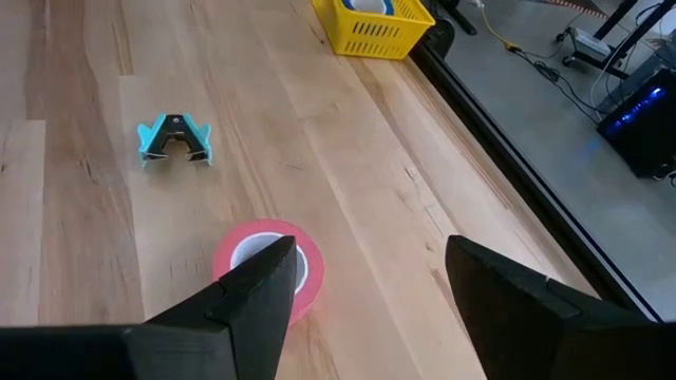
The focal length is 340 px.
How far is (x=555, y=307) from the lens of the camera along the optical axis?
6.2 centimetres

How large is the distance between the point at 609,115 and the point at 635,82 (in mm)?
269

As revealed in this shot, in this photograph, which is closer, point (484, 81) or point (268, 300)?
point (268, 300)

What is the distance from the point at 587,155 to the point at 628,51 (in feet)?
4.47

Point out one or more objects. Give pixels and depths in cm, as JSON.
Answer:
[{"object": "teal staple remover", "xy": [175, 140], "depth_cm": 24.6}, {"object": "pink tape roll", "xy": [305, 241], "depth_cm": 21.2}]

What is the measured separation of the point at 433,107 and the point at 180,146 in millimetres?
262

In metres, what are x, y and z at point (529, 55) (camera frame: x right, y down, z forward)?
(1.551, -1.135, 2.867)

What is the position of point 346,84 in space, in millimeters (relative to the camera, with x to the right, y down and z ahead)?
(1, -110, 358)

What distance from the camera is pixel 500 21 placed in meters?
3.15

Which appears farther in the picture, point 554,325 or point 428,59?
point 428,59

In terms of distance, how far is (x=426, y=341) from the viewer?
0.706 ft

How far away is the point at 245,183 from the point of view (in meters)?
0.25

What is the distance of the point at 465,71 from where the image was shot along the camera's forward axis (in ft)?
7.73

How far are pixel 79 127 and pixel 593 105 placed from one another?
323.5cm

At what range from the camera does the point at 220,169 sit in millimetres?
248

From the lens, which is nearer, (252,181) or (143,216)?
(143,216)

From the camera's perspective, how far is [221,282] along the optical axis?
7.3cm

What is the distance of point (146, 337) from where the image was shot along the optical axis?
0.04 meters
